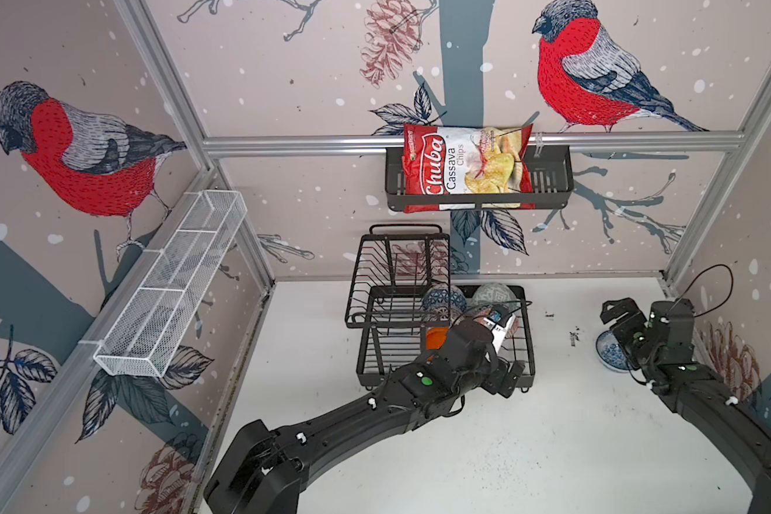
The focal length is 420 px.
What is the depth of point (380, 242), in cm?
100.1
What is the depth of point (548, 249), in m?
1.24
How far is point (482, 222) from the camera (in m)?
1.18
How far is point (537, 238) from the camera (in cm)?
121.3
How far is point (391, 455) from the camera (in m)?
0.90
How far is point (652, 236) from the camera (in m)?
1.21
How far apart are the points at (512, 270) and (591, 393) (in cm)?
44.7
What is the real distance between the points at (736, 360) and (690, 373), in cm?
49.9
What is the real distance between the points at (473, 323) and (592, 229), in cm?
70.1
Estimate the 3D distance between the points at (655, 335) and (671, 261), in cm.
67.3
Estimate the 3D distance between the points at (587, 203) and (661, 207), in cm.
19.5
